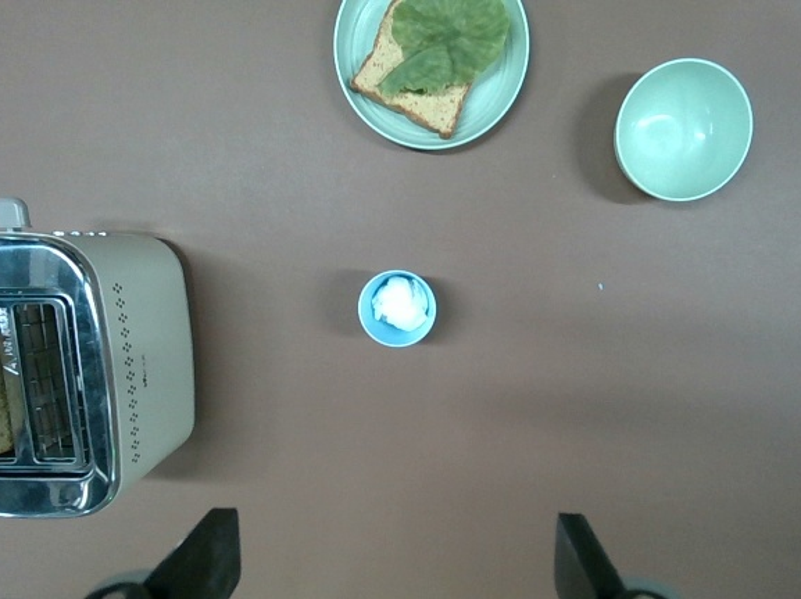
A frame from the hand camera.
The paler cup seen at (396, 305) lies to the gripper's left.
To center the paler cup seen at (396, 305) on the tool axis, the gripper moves 1.1 in left and 2.4 in up.
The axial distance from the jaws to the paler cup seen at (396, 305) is 16.7 in.
